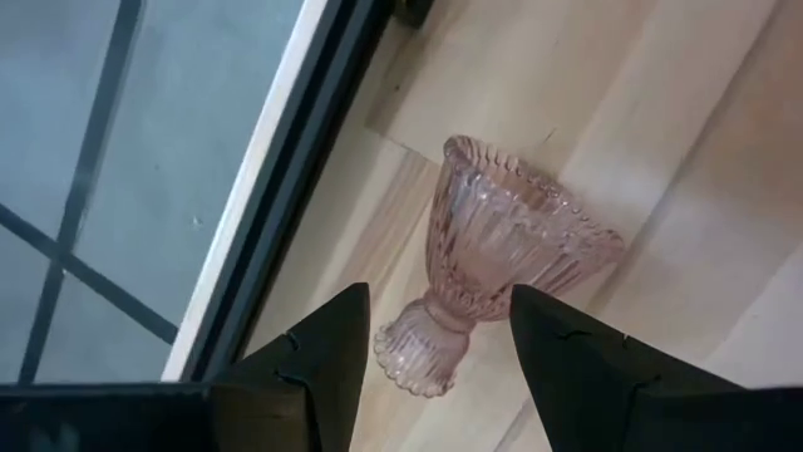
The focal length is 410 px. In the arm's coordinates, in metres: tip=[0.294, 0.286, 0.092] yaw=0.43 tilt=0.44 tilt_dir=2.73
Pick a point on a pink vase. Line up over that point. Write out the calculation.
Pink vase: at (515, 232)
Spot straight below the gripper: (464, 281)
Offset right in the picture: about 0.018 m
Offset up in the picture: about 0.017 m
Picture right, in the arm's axes = (cos(yaw), sin(yaw)) = (cos(0.43), sin(0.43)) = (0.909, 0.417)
Picture up, in the arm's axes = (-sin(yaw), cos(yaw)) = (-0.417, 0.909)
Move = offset right * picture right + offset up * picture up = 0.018 * (0.909, 0.417) + 0.017 * (-0.417, 0.909) = (0.009, 0.023) m
Goal = tip + move = (0.294, 0.286) + (0.009, 0.023) = (0.303, 0.309) m
Distance to move = sqrt(0.009^2 + 0.023^2) = 0.025 m
Lined up already (within 0.02 m)? 0.025 >= 0.02, so no
